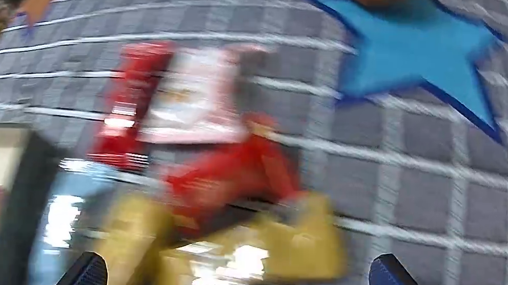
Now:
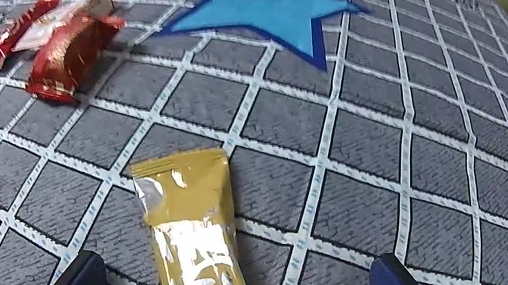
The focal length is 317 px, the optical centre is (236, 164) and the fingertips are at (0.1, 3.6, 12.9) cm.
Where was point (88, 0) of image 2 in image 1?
[224, 53]
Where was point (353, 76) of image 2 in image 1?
out of view
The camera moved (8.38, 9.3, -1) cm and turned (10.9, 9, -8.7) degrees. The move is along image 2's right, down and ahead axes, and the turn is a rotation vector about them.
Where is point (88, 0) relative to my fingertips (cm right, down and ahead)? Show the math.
Same point in image 1: (224, 53)
Lens distortion: too large to triangulate
Estimated depth ≈ 19.4 cm
Right of the camera ≈ -11.0 cm
Down from the camera ≈ -12.2 cm
From the fingertips = (right, down, depth) - fingertips = (-11.0, -12.2, 19.4) - (0.1, 3.6, 12.9) = (-11.1, -15.8, 6.5) cm
Is that point where the fingertips would close? no
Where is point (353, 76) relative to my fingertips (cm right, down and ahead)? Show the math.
Same point in image 1: out of view, so can't triangulate
Estimated depth ≈ 17.1 cm
Right of the camera ≈ 6.9 cm
Down from the camera ≈ -5.1 cm
From the fingertips = (right, down, depth) - fingertips = (6.9, -5.1, 17.1) - (0.1, 3.6, 12.9) = (6.8, -8.7, 4.2) cm
Is that point where the fingertips would close? no
